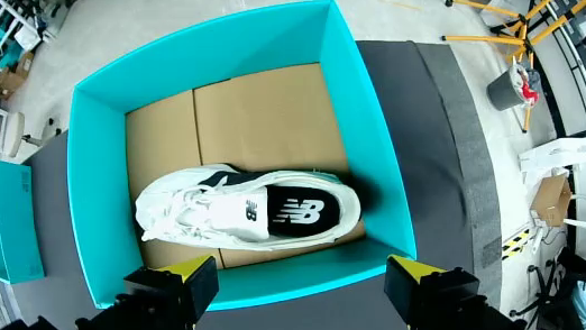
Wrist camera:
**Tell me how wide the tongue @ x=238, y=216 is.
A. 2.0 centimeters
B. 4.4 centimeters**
B.

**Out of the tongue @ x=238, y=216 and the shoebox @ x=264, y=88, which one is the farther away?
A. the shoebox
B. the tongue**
A.

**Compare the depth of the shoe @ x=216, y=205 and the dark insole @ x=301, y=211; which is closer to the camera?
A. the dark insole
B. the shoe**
B.

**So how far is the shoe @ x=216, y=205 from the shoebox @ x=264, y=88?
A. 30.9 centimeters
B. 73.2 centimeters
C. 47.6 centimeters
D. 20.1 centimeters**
D.

